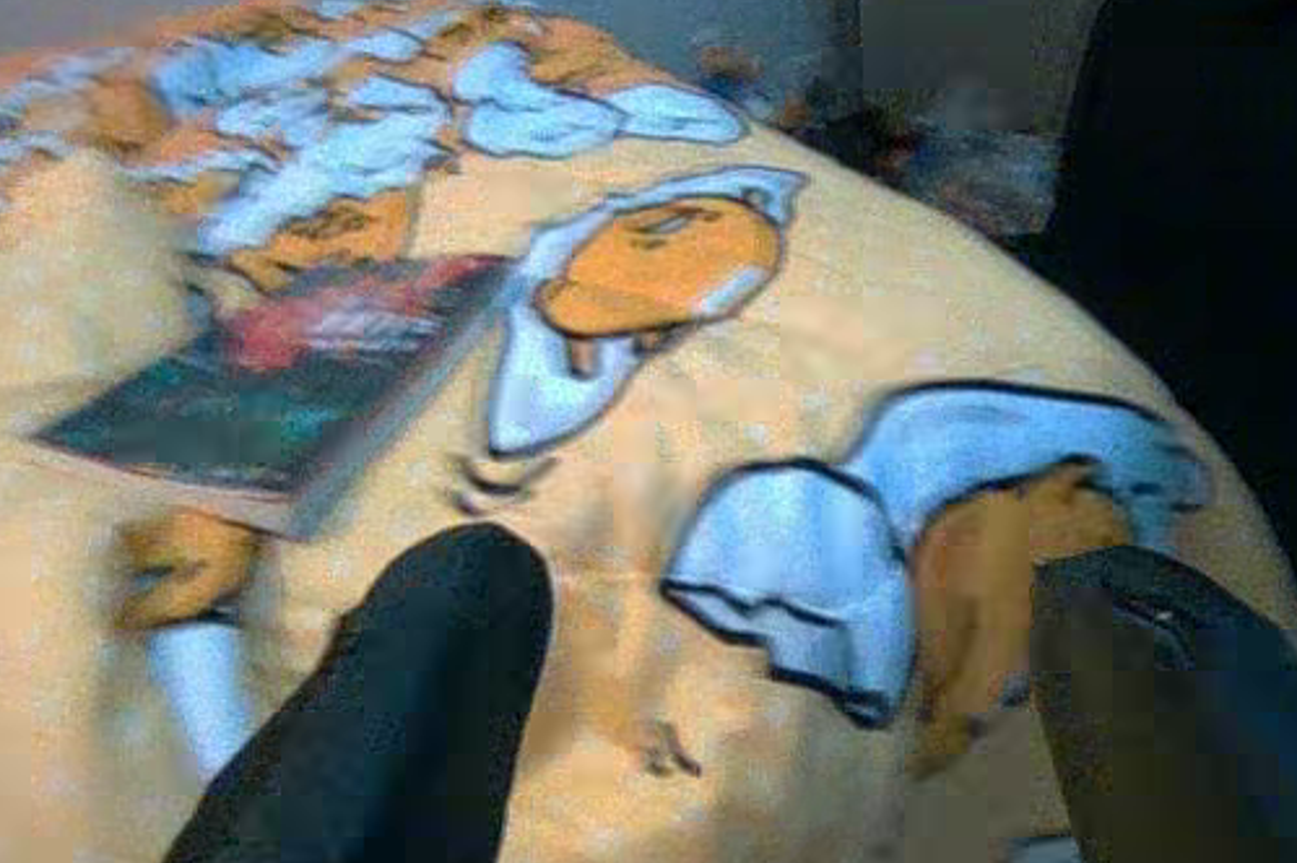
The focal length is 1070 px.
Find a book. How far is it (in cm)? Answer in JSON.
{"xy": [248, 427], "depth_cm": 46.9}
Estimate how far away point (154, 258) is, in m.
0.592
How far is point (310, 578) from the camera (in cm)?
42.1
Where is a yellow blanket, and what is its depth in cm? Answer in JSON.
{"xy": [791, 427], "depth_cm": 44.9}
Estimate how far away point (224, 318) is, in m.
0.574
